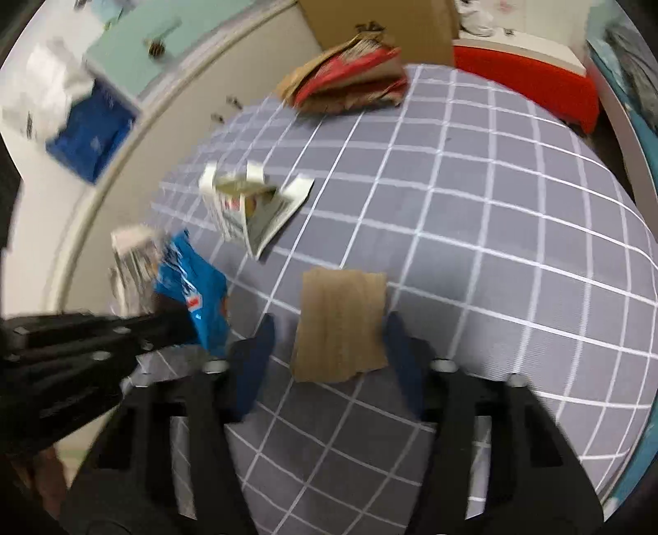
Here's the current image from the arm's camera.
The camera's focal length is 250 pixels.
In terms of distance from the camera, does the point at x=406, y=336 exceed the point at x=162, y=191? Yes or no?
No.

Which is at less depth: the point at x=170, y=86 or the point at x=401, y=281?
point at x=401, y=281

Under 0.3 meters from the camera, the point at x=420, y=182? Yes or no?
Yes.

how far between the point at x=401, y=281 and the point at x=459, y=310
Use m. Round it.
0.04

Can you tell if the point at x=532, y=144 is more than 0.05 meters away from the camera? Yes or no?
Yes.

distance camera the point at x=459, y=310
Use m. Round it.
0.12

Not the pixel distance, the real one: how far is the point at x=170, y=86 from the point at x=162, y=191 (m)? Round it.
0.41

